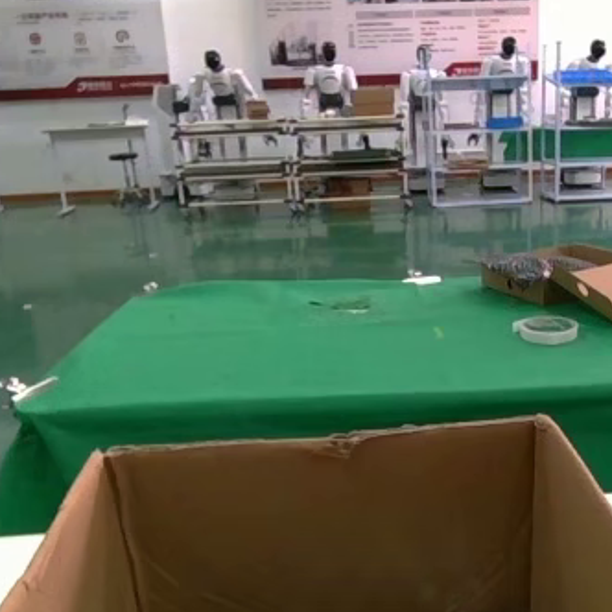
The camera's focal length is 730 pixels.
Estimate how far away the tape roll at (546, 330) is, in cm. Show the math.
True size ≈ 9.4 cm
Opposite edges: (513, 330), (577, 330)
Size in pixels = 577 - 513 = 64 px
Distance from the camera = focal length × true size / size in pixels = 730 × 9.4 / 64 = 107.2 cm
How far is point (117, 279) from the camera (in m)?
4.724
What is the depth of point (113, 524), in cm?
37.8
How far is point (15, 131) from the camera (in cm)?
656.1
